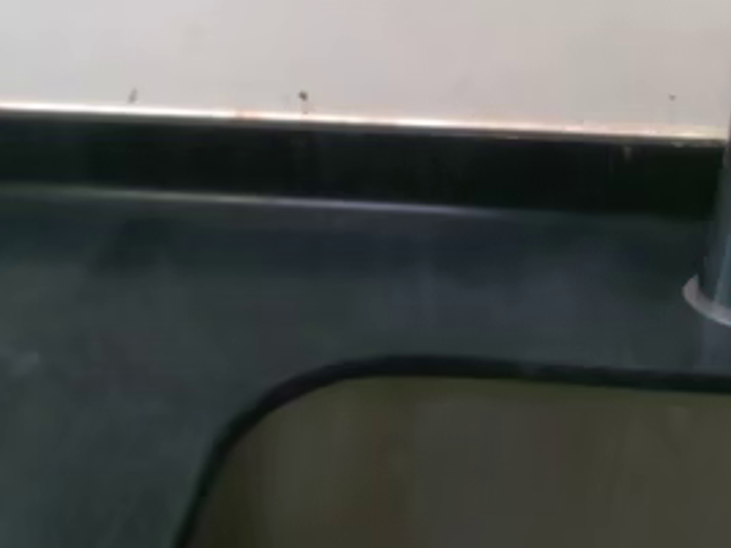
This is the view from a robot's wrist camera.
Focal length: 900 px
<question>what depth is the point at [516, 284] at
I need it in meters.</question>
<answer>0.441 m</answer>
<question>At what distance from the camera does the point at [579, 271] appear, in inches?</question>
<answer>17.8 in</answer>
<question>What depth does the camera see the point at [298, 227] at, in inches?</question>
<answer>19.4 in</answer>
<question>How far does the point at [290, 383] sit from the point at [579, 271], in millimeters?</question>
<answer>164 mm</answer>
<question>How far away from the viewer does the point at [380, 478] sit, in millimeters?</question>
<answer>404 mm</answer>
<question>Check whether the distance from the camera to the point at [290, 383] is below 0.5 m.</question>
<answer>yes</answer>
